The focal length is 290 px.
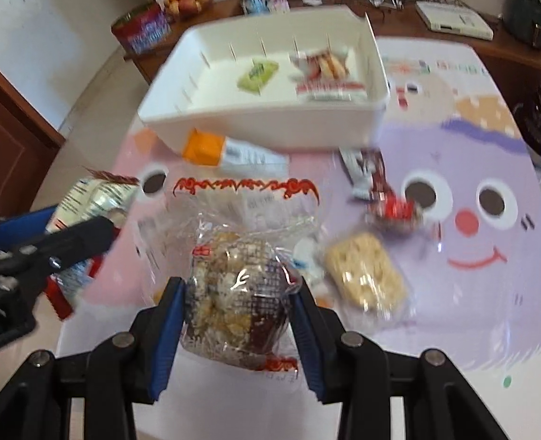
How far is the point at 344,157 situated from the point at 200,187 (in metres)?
0.249

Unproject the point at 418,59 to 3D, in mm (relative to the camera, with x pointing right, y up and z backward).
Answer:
(263, 267, -396)

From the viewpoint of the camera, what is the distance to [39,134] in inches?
60.37

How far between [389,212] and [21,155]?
2.308 meters

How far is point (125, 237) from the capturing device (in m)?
0.365

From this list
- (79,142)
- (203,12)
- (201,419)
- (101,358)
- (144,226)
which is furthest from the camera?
(79,142)

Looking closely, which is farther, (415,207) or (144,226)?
(144,226)

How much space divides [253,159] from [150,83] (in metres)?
1.192

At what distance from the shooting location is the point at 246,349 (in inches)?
4.04

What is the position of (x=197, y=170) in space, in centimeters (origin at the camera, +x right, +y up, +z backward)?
(-8.2, 5.6, -31.8)

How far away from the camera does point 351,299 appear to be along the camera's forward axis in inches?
9.87

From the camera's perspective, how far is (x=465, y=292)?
9.63 inches

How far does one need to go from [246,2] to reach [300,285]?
1347 millimetres

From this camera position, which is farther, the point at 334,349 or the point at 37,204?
the point at 37,204

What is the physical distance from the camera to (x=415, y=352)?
0.234 meters

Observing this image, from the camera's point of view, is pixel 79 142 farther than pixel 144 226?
Yes

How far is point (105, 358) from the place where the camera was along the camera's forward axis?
0.063 metres

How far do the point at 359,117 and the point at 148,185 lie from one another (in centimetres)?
30.0

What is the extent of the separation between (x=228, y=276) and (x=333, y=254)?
0.591 ft

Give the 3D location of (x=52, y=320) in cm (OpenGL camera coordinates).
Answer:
(-104.5, -51.4, -106.4)

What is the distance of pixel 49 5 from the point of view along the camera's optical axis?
1.214 meters

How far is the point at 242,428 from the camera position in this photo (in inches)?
9.21

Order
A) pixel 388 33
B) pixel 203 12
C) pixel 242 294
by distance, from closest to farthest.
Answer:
1. pixel 242 294
2. pixel 388 33
3. pixel 203 12
